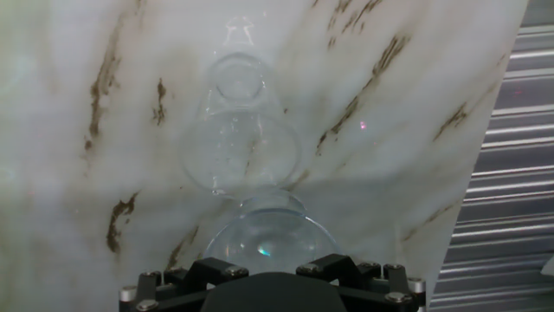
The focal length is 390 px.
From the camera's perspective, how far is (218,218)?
0.415 meters

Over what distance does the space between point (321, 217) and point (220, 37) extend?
0.227 m

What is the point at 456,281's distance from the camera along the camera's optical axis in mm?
545

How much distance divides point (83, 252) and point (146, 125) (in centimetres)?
20.0

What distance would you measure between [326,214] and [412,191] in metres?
0.093

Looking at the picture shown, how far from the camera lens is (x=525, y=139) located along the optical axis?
37.8 cm

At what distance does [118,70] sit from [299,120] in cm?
15.0

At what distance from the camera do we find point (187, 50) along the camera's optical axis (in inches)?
11.41

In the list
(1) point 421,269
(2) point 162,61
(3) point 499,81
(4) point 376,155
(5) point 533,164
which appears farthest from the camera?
(1) point 421,269

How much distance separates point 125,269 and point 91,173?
0.519ft

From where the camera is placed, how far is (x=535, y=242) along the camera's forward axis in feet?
1.624

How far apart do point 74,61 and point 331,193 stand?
258 mm

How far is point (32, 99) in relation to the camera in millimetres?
307

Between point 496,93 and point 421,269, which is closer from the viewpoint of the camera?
point 496,93

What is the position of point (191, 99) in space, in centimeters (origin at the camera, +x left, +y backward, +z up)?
(7.1, -31.7, 4.3)

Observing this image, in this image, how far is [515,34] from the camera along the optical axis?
30.2cm

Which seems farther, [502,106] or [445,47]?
[502,106]

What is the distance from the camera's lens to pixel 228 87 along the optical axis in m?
0.312

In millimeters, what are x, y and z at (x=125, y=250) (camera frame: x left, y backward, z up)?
(173, -440, -110)

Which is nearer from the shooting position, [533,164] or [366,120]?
[366,120]

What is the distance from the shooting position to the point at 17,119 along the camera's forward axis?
31.8 centimetres

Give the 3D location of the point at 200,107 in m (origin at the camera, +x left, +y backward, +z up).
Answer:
(0.065, -0.323, 0.037)

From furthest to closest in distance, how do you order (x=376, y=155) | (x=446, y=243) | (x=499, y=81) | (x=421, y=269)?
(x=421, y=269), (x=446, y=243), (x=376, y=155), (x=499, y=81)
